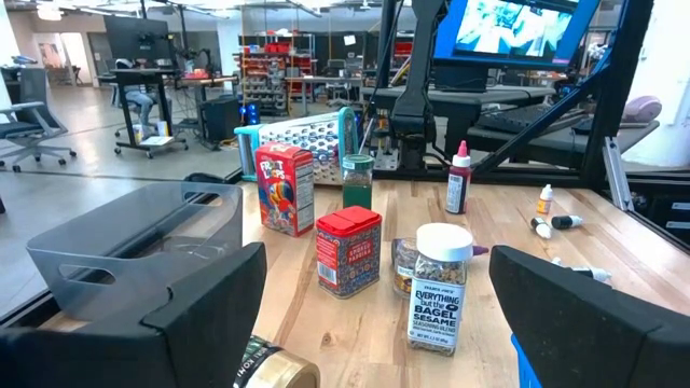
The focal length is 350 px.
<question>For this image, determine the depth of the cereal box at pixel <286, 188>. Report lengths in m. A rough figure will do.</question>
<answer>0.52</answer>
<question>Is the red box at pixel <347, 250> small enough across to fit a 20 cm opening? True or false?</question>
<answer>True.</answer>
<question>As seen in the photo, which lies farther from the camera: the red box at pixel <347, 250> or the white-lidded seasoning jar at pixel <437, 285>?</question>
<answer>red box</answer>
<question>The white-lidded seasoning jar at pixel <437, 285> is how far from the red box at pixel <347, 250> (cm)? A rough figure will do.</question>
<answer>11</answer>
